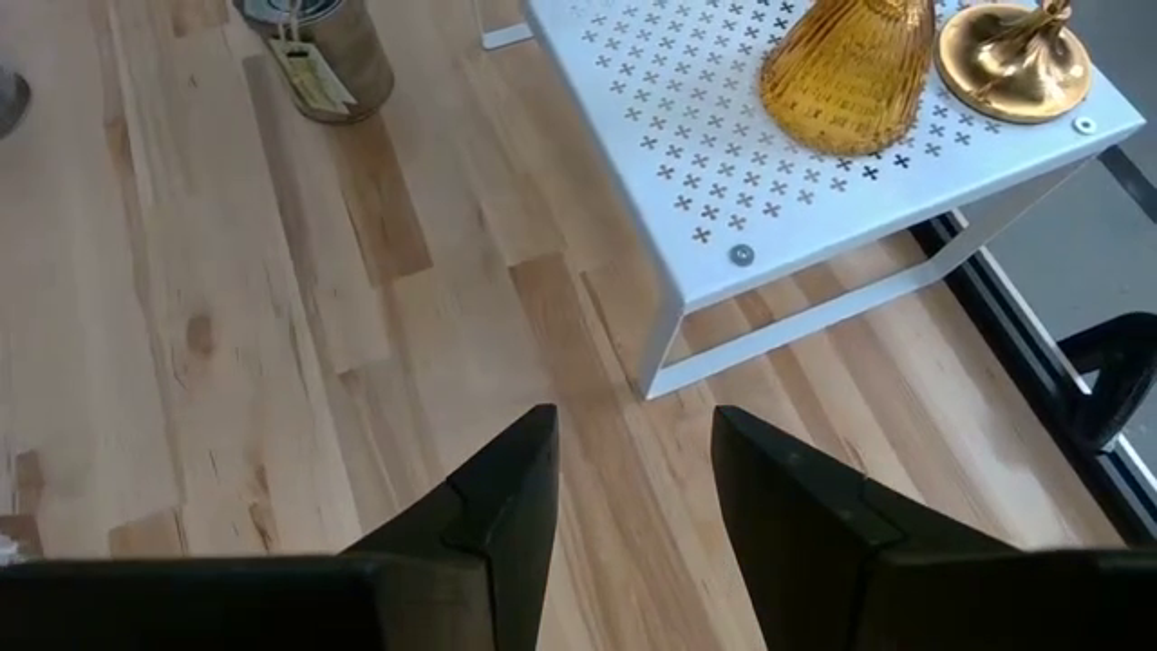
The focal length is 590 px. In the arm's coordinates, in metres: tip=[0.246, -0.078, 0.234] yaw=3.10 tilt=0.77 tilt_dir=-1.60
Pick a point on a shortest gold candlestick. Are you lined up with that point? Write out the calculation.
Shortest gold candlestick: at (1015, 64)
Where the gripper would land if lowered vertically: (614, 535)
Offset right in the image ~ 0.171 m
Offset up in the image ~ 0.180 m
Image right, in the arm's axes = (cos(yaw), sin(yaw)) = (cos(3.10), sin(3.10)) = (-0.999, 0.042)
Image up, in the arm's axes = (-sin(yaw), cos(yaw)) = (-0.042, -0.999)
Move = offset right * image right + offset up * image up = 0.171 * (-0.999, 0.042) + 0.180 * (-0.042, -0.999) = (-0.178, -0.173) m
New position = tip + move = (0.246, -0.078) + (-0.178, -0.173) = (0.068, -0.251) m
Distance to move = sqrt((-0.178)**2 + (-0.173)**2) = 0.248 m
Lined up (within 0.02 m)? 0.248 >= 0.02, so no
